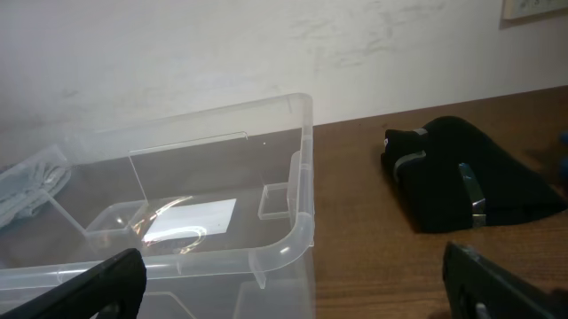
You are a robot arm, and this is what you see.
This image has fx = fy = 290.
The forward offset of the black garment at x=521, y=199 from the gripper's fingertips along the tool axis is one hundred seventy-three millimetres.
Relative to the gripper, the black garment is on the right.
